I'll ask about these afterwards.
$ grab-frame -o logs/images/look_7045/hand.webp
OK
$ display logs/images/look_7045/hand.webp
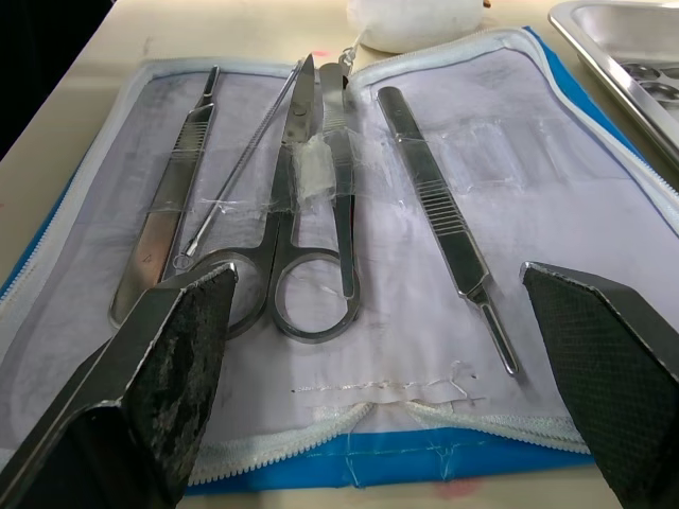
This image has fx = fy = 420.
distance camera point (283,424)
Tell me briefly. Roughly 76 millimeters.
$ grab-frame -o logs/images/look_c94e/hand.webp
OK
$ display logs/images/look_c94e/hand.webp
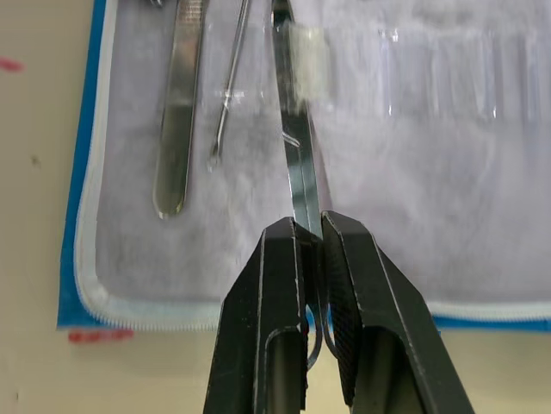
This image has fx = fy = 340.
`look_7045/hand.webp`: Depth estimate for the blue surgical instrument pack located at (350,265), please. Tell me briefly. Estimated at 100 millimeters.
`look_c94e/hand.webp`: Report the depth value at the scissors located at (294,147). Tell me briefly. Somewhere near 122 millimeters.
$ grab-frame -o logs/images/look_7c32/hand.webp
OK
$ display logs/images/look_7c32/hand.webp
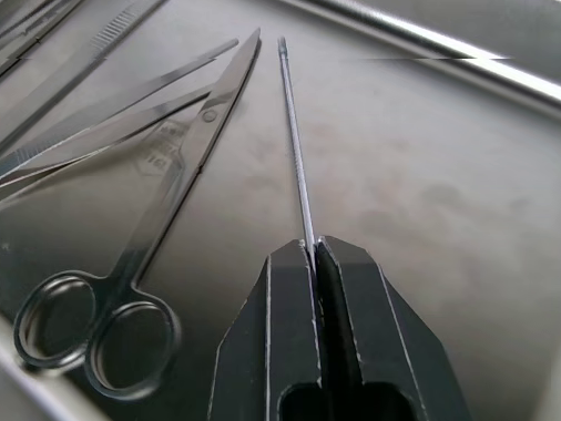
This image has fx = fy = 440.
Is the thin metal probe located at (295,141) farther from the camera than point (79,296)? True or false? true
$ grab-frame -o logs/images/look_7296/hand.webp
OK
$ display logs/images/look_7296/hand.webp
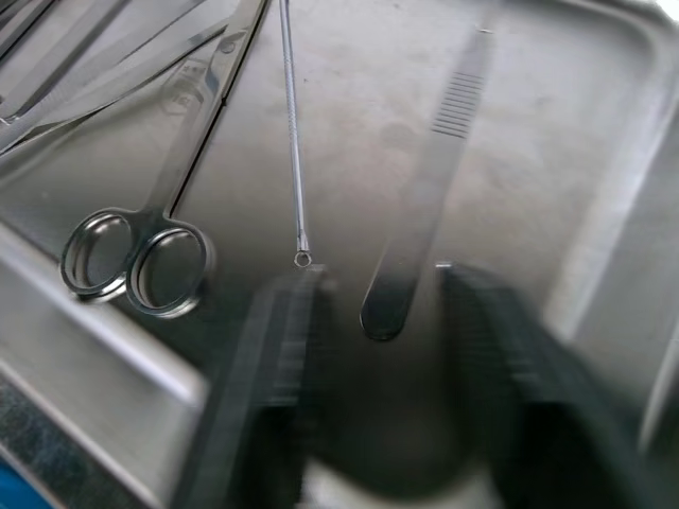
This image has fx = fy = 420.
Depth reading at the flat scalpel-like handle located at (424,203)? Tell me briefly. Approximately 115 millimeters.
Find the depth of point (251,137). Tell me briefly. Approximately 130 millimeters.
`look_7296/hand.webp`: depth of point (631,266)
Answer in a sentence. I'd estimate 102 millimeters.
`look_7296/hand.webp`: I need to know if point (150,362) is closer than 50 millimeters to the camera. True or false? false
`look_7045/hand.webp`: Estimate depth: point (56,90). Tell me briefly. Around 167 millimeters.
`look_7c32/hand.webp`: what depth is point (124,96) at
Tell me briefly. About 144 millimeters from the camera.
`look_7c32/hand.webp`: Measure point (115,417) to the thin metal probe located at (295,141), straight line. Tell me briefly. About 85 millimeters, straight-line.
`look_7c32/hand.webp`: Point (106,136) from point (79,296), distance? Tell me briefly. Roughly 54 millimeters.
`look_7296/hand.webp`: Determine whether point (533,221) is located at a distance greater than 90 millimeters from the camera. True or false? true
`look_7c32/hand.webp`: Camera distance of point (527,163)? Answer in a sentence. The camera is 125 millimeters from point (527,163).
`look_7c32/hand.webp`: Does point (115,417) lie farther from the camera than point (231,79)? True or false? false
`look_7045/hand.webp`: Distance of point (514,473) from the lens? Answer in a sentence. I'd say 73 millimeters.
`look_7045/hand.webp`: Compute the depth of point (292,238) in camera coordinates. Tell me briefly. Approximately 106 millimeters.
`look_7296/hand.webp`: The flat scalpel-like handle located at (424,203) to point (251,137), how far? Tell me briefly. ~57 millimeters
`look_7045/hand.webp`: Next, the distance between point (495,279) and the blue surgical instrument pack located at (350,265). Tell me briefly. Best guess: 34 millimeters.
